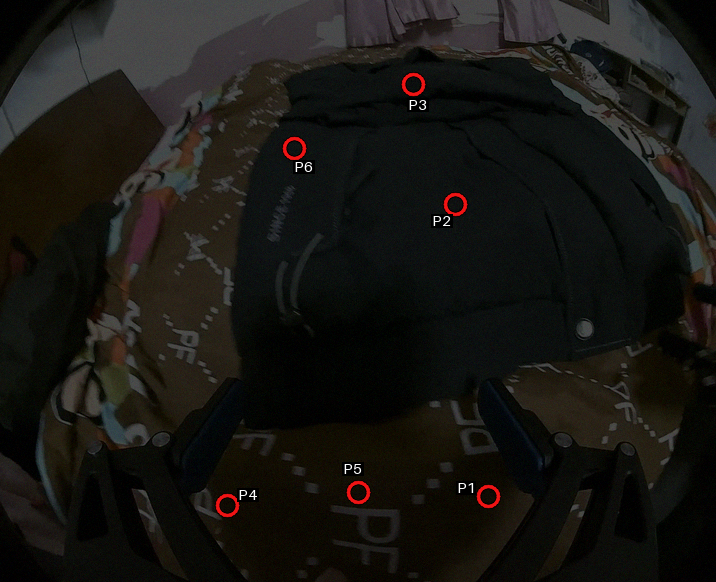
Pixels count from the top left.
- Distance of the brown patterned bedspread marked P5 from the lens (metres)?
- 0.099m
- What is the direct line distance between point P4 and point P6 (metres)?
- 0.293m
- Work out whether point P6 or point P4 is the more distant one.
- point P6
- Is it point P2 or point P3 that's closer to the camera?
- point P2
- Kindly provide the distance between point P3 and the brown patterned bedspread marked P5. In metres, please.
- 0.398m
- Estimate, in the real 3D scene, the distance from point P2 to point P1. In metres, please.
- 0.160m
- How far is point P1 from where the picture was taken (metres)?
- 0.084m
